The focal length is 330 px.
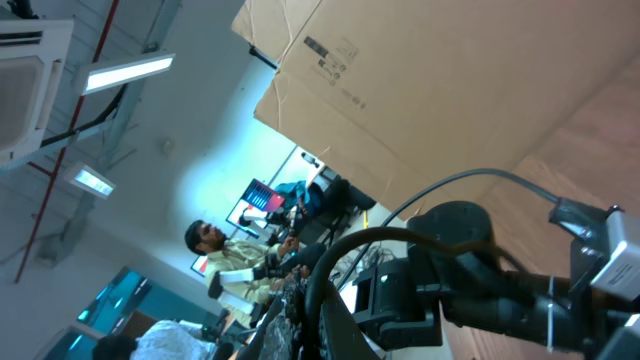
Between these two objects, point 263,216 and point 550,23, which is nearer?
point 550,23

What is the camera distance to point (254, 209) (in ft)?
10.46

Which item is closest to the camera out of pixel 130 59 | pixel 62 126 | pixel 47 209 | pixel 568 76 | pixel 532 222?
pixel 532 222

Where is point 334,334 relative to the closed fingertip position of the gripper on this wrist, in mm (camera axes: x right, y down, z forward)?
(3, -5, -32)

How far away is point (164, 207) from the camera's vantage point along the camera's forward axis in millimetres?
4025

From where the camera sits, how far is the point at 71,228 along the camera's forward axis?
4160 millimetres

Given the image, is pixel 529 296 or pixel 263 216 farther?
pixel 263 216

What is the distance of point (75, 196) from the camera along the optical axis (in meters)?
3.87

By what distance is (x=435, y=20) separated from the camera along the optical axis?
754mm

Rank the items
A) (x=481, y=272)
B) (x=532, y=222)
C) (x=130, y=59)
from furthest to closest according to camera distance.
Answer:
1. (x=130, y=59)
2. (x=532, y=222)
3. (x=481, y=272)

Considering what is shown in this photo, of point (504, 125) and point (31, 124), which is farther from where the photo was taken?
point (31, 124)

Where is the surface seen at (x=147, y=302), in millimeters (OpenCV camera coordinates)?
(-2343, 1713, 4442)

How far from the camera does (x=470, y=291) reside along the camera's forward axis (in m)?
0.27

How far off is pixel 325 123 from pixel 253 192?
7.721ft

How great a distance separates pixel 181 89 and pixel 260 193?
4.764ft

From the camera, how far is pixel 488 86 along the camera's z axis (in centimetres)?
80.5

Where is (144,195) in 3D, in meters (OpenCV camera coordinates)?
(-2.128, 0.212, 3.976)

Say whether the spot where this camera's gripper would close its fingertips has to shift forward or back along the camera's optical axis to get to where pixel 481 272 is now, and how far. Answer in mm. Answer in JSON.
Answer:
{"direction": "forward", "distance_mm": 159}

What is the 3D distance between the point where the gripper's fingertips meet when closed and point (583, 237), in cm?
22.4

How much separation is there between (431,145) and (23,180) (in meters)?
4.11

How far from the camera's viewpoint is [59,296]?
4110 millimetres

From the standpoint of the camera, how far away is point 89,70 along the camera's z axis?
231.9cm

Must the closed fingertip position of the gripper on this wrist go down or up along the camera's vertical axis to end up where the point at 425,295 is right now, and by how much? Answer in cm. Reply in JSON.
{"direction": "down", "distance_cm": 7.0}

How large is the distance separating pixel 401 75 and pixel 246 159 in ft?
10.00

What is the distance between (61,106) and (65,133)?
327 mm

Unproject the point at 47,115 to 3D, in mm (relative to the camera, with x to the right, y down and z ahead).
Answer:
(-1740, -405, 2071)

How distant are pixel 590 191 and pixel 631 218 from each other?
1.810ft
